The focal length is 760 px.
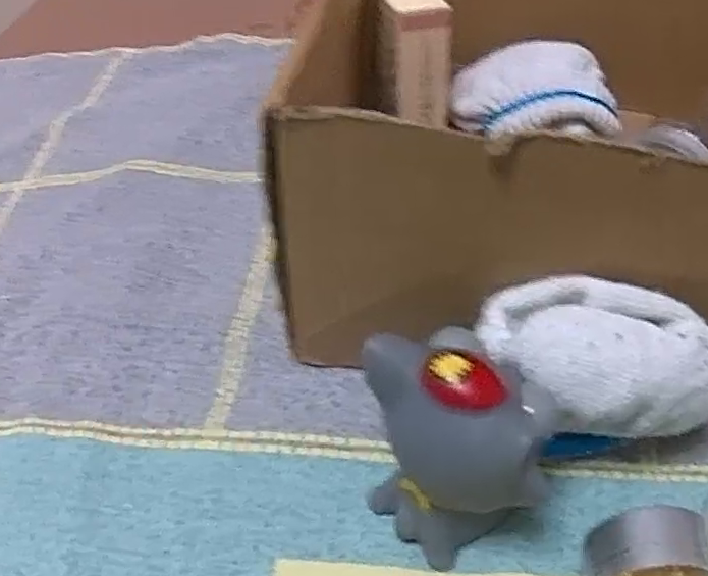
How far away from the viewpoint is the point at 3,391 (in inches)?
10.92

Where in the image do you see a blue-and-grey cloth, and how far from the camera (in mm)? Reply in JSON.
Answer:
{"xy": [5, 342], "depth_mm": 297}

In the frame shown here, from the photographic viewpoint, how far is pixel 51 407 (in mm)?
271

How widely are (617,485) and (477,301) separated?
0.261 feet

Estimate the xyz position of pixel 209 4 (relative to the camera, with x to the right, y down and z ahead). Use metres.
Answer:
(-0.116, -0.217, 0.545)

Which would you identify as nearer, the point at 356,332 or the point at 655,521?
the point at 655,521

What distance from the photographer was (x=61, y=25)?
54.3 cm

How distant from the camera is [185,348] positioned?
290 millimetres

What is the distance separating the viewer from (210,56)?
0.463 metres

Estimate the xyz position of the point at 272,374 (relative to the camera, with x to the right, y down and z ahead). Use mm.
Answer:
(-30, 31, 278)

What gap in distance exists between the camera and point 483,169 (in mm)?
206

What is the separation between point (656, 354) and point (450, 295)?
0.225 ft

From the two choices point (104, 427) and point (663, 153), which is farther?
point (104, 427)

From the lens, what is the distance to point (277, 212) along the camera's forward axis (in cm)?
23.1

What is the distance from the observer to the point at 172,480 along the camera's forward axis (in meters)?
0.248

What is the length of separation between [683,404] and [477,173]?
0.092 meters

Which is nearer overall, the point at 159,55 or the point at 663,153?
the point at 663,153

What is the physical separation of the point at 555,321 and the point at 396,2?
19.1 cm
